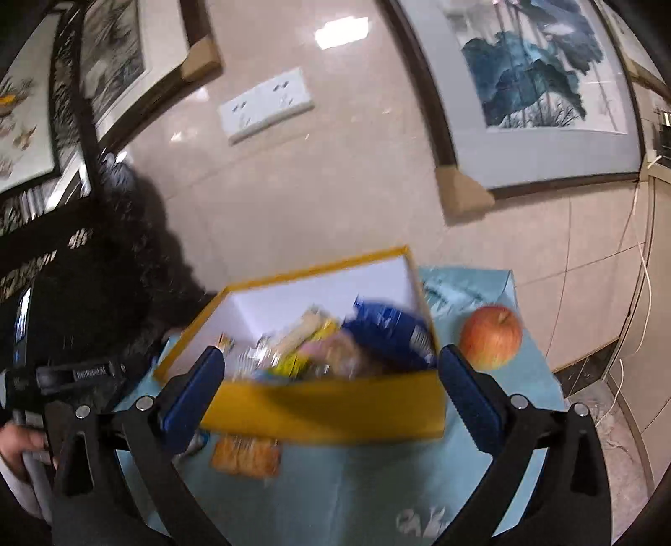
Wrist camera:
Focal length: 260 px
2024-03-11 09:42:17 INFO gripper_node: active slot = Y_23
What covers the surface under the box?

A light blue cloth

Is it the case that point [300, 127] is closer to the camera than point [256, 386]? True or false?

false

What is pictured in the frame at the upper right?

Large blue-green leaves on stems

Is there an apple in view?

Yes, there is.

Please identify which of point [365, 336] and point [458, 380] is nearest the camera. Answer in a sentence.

In the comparison between point [365, 336] and point [458, 380], the closer to the camera is point [458, 380].

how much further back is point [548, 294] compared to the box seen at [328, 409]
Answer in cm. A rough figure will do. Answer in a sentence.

Measured from the camera, point [548, 294] sits behind the box seen at [328, 409] by 27 cm.

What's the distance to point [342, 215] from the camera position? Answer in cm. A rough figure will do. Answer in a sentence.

The camera is separated from point [342, 215] by 45 cm.

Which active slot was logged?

The logged active slot is Y_23.

